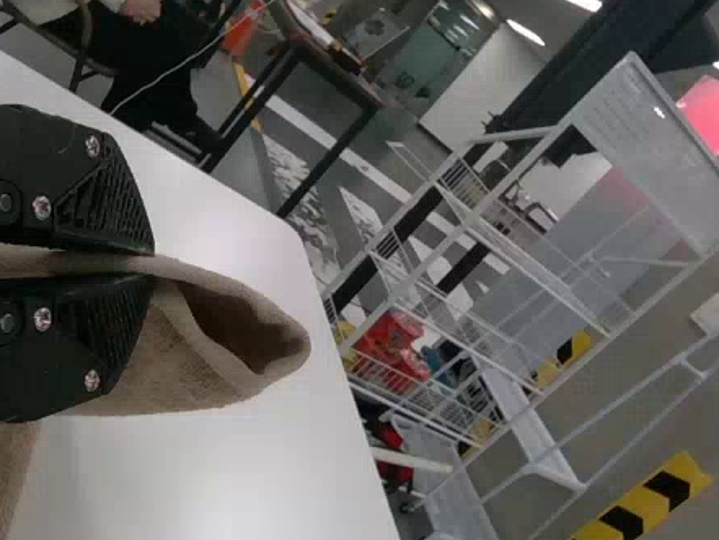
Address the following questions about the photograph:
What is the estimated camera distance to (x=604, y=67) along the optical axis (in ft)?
6.921

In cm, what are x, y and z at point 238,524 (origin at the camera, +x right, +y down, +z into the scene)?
(-9.1, 19.2, 48.7)

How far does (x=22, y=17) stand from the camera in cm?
203.5

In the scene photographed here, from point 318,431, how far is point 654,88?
1.216 m

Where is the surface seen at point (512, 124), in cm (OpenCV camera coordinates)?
(53.5, -50.9, 223.1)

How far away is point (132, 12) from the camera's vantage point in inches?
80.50

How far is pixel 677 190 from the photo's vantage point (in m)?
1.642

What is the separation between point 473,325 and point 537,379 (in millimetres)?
618

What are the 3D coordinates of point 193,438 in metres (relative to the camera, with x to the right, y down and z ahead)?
(-0.135, 0.137, 0.525)

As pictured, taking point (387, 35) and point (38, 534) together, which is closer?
point (38, 534)

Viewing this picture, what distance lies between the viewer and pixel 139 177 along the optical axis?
81.6 centimetres

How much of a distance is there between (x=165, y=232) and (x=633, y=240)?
205.8 centimetres

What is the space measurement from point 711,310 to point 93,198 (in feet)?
7.671

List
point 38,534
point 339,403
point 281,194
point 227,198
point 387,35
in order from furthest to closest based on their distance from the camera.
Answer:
point 281,194
point 387,35
point 227,198
point 339,403
point 38,534

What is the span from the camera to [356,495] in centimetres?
61.6

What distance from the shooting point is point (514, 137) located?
1579mm

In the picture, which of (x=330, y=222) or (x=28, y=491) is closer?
(x=28, y=491)

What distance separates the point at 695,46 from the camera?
2.040 meters

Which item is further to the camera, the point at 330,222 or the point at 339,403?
the point at 330,222

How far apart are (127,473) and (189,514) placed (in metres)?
0.053

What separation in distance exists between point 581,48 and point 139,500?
6.920 ft

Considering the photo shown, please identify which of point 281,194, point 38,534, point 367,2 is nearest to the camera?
point 38,534

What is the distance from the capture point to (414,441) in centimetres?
247.0
